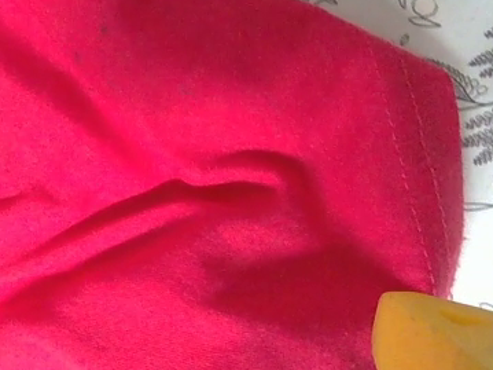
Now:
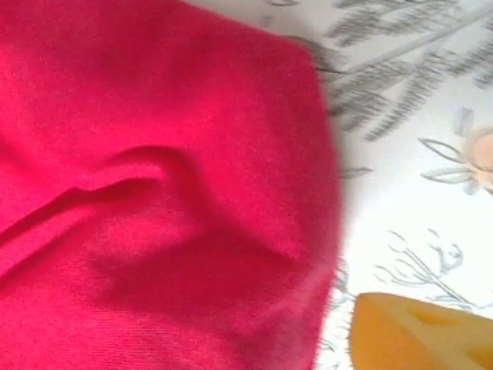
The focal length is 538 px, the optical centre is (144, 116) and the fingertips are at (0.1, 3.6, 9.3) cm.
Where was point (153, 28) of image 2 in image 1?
[288, 33]
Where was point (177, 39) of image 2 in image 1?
[313, 47]
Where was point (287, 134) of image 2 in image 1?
[420, 160]
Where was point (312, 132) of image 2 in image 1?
[446, 162]
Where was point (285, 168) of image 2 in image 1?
[415, 195]
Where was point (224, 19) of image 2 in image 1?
[365, 34]
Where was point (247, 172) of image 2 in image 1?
[372, 193]
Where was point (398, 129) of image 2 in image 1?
out of view
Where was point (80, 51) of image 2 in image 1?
[208, 47]
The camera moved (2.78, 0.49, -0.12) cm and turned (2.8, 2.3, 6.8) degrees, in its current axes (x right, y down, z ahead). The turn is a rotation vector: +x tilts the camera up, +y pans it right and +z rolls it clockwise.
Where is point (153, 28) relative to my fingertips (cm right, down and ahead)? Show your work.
Same point in image 1: (288, 33)
Lens distortion: small
Corrected for the turn = (288, 33) rotated by (-2.8, -2.3, -6.8) degrees = (255, 45)
Shift in x = 255 − 153 = 102 px
Pixels from centre = 255 − 144 = 111 px
Depth = (focal length × move right − pixels from centre × move ahead) / shift = (538 × 2.78 − 111 × (-0.12)) / 102 = (1495.64 − (-13.32)) / 102 = 1508.96 / 102 = 14.8 cm
Right of the camera = (x − centre x) × depth / focal length = (153 − 144) × 14.8 / 538 = 0.2 cm
Down from the camera = (y − centre y) × depth / focal length = (28 − 116) × 14.8 / 538 = -2.4 cm
Offset = (right, down, depth) − fingertips = (0.2, -2.4, 14.8) − (0.1, 3.6, 9.3) = (0.1, -6.0, 5.5) cm
Between the fingers? no
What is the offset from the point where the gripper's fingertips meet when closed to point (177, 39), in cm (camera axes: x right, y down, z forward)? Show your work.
Same point in image 1: (313, 47)
Lens distortion: small
Corrected for the turn = (313, 47) rotated by (-2.8, -2.3, -6.8) degrees = (281, 56)
Shift in x = 281 − 177 = 104 px
Pixels from centre = 281 − 144 = 137 px
Depth = (focal length × move right − pixels from centre × move ahead) / shift = (538 × 2.78 − 137 × (-0.12)) / 104 = (1495.64 − (-16.44)) / 104 = 1512.08 / 104 = 14.5 cm
Right of the camera = (x − centre x) × depth / focal length = (177 − 144) × 14.5 / 538 = 0.9 cm
Down from the camera = (y − centre y) × depth / focal length = (39 − 116) × 14.5 / 538 = -2.1 cm
Offset = (right, down, depth) − fingertips = (0.9, -2.1, 14.5) − (0.1, 3.6, 9.3) = (0.8, -5.7, 5.2) cm
Between the fingers? no
